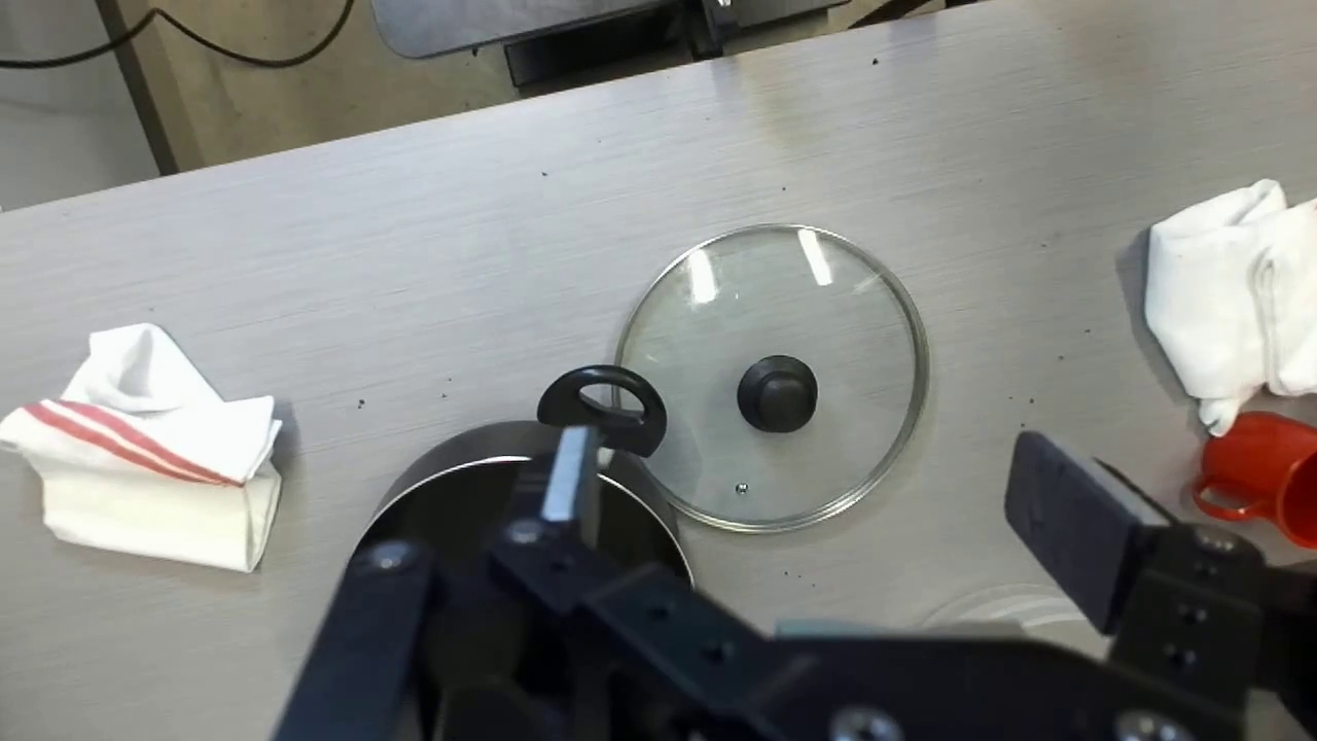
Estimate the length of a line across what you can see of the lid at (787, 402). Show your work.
True size ~ 24.9 cm
Edges: (734, 231), (824, 520)
Size in pixels = sqrt((824 - 734)**2 + (520 - 231)**2) = 303 px
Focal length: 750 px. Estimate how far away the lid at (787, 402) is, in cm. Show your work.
Distance = focal length * true size / size in pixels = 750 * 24.9 / 303 = 61.6 cm
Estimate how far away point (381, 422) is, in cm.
58.9
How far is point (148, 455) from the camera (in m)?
0.506
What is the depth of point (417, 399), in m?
0.586
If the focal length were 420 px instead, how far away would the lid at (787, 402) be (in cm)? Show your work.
Distance = focal length * true size / size in pixels = 420 * 24.9 / 303 = 34.5 cm
